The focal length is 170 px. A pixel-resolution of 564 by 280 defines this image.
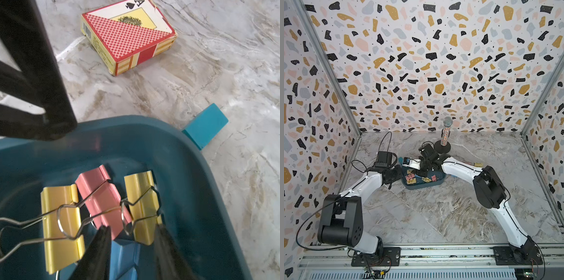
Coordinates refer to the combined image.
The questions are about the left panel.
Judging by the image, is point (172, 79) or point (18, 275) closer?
point (18, 275)

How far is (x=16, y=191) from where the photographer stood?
0.125 m

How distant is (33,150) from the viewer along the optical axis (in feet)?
0.308

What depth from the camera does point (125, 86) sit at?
7.33 inches

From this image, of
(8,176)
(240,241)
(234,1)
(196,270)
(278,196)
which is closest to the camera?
(8,176)

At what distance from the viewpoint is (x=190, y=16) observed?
0.249 metres

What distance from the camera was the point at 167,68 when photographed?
0.688 ft

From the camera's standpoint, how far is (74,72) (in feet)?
0.571

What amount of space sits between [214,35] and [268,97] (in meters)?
0.115

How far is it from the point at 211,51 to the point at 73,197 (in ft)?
0.820

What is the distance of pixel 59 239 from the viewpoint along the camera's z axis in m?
0.112

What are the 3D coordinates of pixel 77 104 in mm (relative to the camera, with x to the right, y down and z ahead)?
(-63, -34, 166)

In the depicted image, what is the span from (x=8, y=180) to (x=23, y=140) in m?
0.052

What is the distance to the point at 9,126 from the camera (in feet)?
0.192

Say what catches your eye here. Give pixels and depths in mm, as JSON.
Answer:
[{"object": "blue clip", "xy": [124, 257], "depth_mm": 121}]

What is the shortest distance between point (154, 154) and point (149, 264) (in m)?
0.087

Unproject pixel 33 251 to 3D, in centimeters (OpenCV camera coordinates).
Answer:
(-8.0, 7.8, 12.2)

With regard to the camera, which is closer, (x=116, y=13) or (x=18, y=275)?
(x=18, y=275)
